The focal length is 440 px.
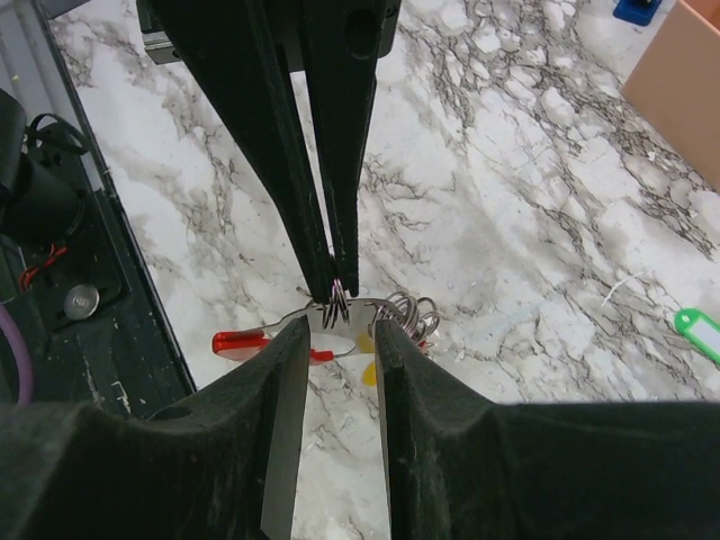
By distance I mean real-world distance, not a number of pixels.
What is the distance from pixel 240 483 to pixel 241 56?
7.8 cm

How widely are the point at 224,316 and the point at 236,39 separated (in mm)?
283

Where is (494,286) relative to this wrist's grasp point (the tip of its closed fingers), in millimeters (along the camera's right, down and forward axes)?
(105, -8, 180)

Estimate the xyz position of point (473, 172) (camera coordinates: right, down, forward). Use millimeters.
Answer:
(90, -81, 360)

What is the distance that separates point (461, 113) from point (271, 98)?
0.317 meters

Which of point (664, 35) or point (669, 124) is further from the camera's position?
point (669, 124)

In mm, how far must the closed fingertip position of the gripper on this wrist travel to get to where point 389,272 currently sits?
195

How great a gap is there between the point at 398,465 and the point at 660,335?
0.987 feet

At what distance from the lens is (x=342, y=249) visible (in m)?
0.126

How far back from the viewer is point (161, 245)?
1.217ft

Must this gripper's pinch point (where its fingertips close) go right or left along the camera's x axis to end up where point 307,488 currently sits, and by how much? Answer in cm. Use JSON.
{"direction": "left", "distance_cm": 3.0}

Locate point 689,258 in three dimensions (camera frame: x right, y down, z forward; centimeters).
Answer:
(23.9, -1.0, 32.0)

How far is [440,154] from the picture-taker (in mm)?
369

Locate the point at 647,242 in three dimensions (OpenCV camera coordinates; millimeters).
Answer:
(213, -22, 327)

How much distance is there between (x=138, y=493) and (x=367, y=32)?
8.9cm

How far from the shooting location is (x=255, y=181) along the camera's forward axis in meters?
0.380

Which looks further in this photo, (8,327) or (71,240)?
(71,240)

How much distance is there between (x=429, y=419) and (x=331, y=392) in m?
0.263

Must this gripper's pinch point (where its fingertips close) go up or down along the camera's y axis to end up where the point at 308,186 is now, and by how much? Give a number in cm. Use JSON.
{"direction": "up", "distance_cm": 4.0}

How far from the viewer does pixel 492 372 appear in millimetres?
310

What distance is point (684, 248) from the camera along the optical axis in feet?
1.058

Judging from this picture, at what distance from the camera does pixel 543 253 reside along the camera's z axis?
0.333m

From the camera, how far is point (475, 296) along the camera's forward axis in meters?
0.329

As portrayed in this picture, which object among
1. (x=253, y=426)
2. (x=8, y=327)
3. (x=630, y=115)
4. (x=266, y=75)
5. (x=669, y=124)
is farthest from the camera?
(x=630, y=115)

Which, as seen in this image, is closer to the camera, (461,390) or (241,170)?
(461,390)

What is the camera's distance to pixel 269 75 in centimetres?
9.3

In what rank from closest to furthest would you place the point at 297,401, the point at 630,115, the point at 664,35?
the point at 297,401 < the point at 664,35 < the point at 630,115
